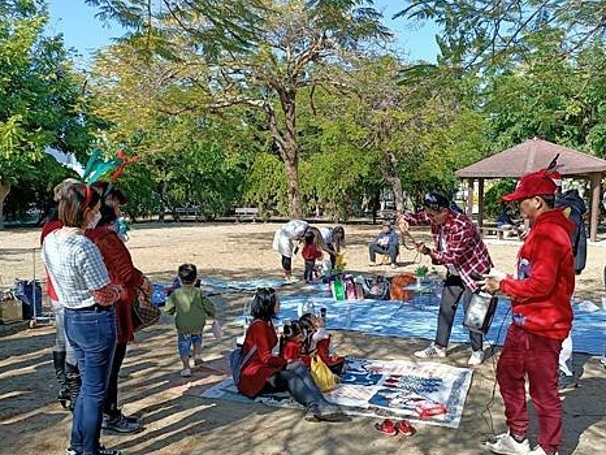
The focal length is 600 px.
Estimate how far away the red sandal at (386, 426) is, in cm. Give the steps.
Edge pixels: (375, 426), (397, 426)
Physical span ~ 15.1 cm
Apparent span = 397 - 375 = 22 px
Distance from the camera = focal length * physical span / apparent span = 600 * 15.1 / 22 = 411.8 cm
